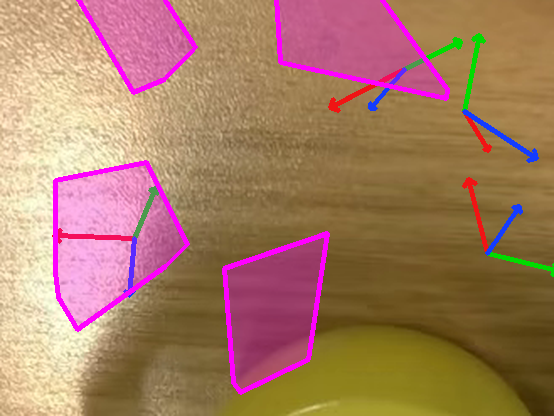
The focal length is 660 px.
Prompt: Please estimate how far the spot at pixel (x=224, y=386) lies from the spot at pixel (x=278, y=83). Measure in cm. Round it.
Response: 5

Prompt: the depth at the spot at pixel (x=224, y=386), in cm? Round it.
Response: 10

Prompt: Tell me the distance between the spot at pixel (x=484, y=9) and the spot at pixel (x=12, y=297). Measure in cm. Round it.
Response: 8

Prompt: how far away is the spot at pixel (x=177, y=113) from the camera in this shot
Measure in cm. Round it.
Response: 9

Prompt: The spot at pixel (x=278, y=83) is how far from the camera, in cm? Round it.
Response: 9

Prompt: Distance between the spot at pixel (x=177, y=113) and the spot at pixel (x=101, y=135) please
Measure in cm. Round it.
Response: 1

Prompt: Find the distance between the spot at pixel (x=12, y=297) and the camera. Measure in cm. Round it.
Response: 10

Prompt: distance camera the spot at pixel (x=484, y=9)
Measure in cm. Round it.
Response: 8

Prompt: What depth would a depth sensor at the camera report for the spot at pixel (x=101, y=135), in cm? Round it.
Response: 9

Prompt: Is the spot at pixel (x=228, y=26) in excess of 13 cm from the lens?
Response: no

